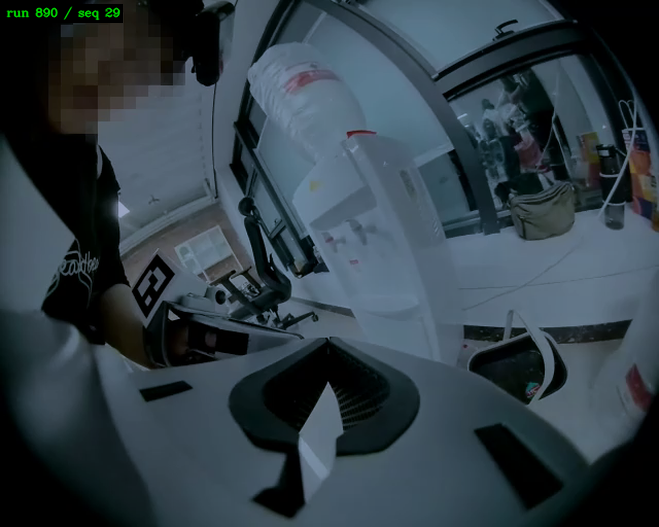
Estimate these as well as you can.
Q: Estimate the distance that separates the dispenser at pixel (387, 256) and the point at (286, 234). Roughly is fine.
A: Approximately 197 centimetres
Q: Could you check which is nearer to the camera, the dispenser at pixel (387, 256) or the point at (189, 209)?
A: The dispenser at pixel (387, 256)
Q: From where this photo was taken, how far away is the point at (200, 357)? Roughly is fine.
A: Approximately 10 centimetres
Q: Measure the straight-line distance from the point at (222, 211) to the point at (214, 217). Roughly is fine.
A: Approximately 23 centimetres
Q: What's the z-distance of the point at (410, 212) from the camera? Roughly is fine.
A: Approximately 30 centimetres
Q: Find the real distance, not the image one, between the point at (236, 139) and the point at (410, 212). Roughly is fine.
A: Approximately 280 centimetres
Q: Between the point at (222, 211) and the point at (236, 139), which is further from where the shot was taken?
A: The point at (222, 211)
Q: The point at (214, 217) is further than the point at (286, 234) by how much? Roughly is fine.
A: Approximately 74 centimetres
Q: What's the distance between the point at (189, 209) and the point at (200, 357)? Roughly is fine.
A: Approximately 388 centimetres
